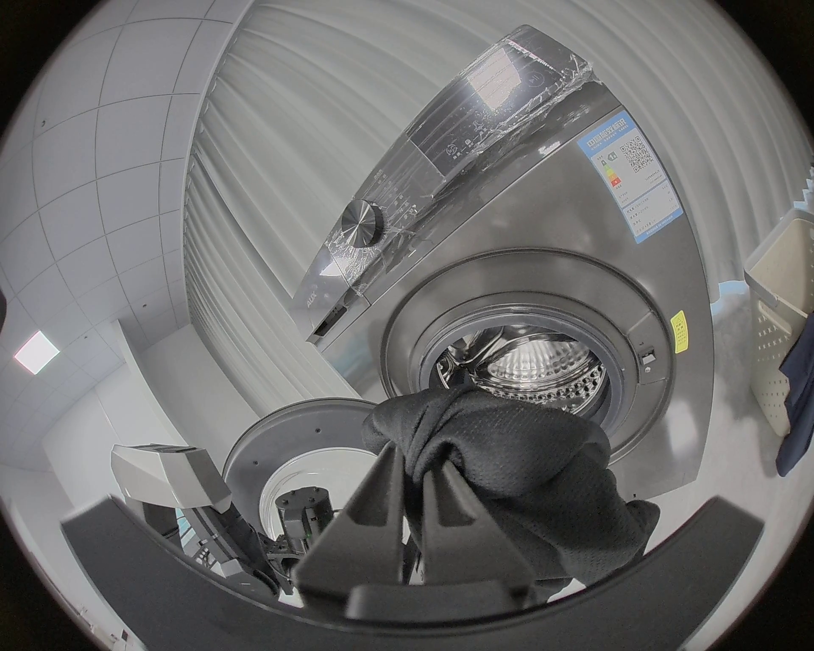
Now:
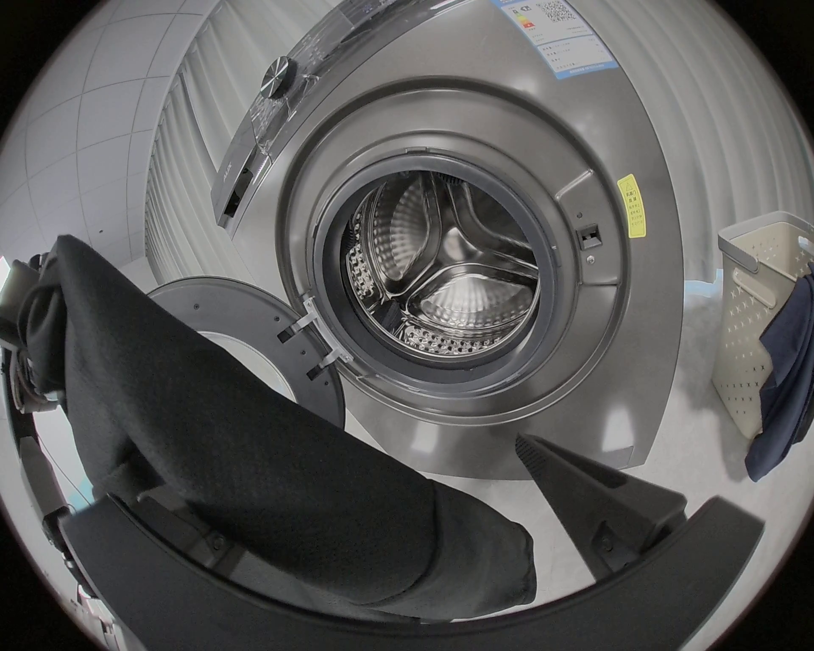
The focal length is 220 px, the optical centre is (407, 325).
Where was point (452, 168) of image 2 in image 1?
[548, 323]
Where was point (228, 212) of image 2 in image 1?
[318, 333]
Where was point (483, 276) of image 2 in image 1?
[545, 341]
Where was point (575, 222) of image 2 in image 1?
[637, 347]
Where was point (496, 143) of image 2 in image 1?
[582, 299]
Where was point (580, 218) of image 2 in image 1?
[641, 345]
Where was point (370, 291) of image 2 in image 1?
[442, 365]
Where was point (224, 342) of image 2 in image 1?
[348, 454]
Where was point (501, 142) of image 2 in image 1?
[586, 299]
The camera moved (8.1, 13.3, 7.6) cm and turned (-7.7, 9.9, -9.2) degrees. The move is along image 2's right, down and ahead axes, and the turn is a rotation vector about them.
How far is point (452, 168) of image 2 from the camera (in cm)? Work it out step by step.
Same point in image 1: (548, 323)
Lens distortion: too large to triangulate
Depth: about 17.5 cm
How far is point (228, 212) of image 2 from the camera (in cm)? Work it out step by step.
Same point in image 1: (318, 333)
Lens distortion: too large to triangulate
Depth: about 30.5 cm
